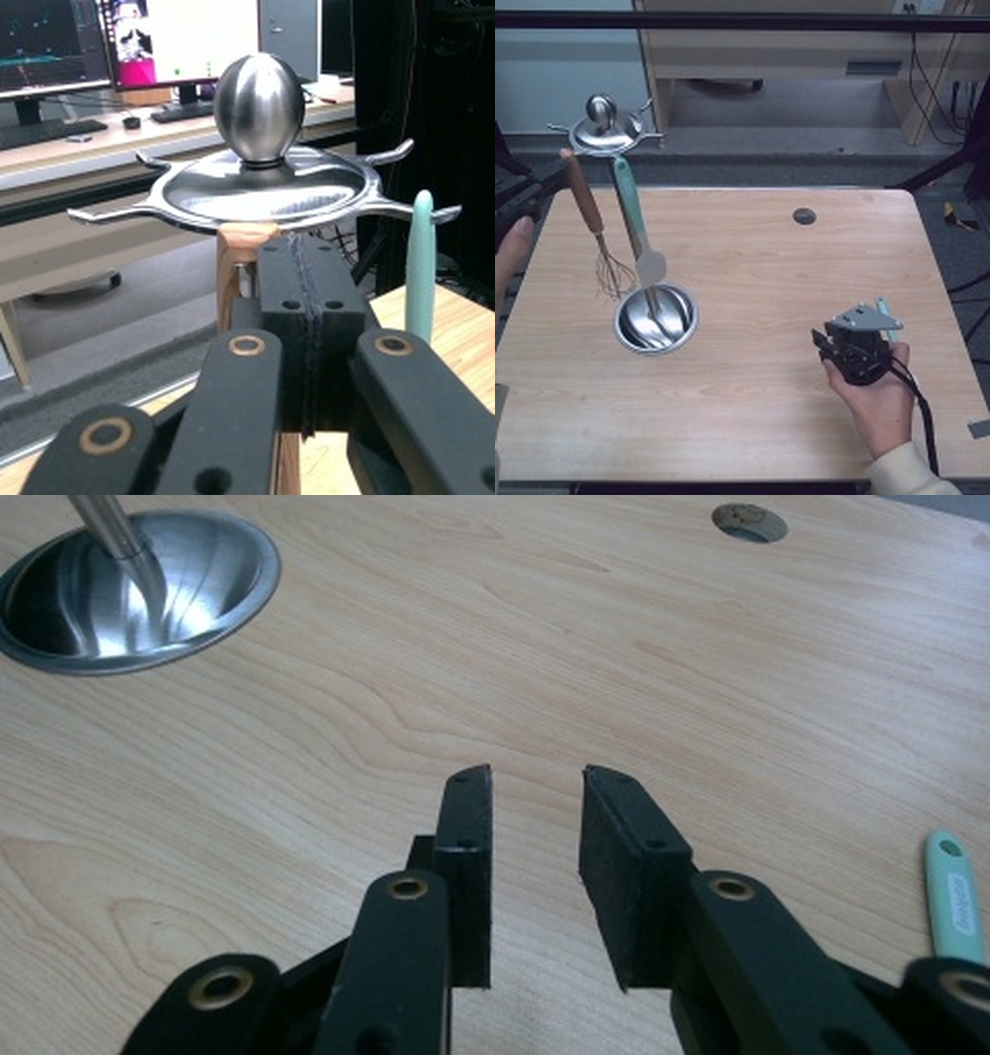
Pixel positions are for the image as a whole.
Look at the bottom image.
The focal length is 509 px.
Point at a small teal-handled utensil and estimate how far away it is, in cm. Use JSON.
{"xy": [954, 893], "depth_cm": 18.1}
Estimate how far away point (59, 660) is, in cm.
24.1
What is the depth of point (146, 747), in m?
0.217
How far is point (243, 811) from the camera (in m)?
0.200
